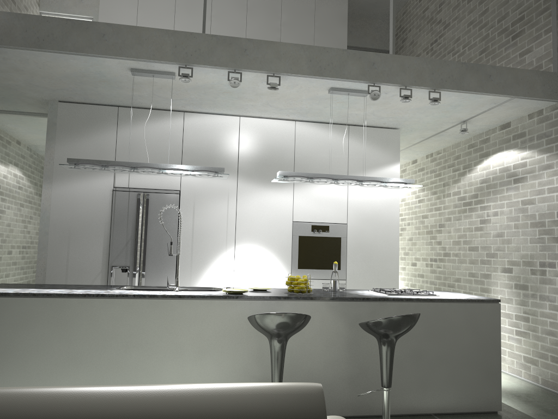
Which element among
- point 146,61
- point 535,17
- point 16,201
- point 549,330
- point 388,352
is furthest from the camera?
point 16,201

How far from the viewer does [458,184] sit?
6.90m

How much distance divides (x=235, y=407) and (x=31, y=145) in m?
5.17

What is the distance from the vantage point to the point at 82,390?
2111mm

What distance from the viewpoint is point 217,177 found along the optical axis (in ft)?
15.2

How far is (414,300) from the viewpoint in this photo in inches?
163

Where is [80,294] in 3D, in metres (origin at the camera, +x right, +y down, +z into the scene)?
(-1.50, 0.65, 3.66)

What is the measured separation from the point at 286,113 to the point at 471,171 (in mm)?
2733

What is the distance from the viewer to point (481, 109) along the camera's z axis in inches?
213

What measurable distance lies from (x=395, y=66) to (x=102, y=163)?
9.63ft

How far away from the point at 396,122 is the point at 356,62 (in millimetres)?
1605

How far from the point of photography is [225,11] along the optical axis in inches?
323

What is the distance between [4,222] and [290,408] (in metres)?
5.13

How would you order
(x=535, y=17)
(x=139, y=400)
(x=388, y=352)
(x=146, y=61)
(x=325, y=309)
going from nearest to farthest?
1. (x=139, y=400)
2. (x=388, y=352)
3. (x=325, y=309)
4. (x=146, y=61)
5. (x=535, y=17)

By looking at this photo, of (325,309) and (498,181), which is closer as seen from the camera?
(325,309)

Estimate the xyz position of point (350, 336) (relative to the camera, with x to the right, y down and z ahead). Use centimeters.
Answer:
(60, 105, 401)

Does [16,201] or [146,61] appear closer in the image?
[146,61]

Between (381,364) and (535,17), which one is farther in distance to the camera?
(535,17)

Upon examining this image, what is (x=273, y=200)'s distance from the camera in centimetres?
593

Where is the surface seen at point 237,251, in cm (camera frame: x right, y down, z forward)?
(-50, 51, 580)

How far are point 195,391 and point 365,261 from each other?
4.17 meters

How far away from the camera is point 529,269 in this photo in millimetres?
5383

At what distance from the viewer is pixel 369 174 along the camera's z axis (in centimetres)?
618
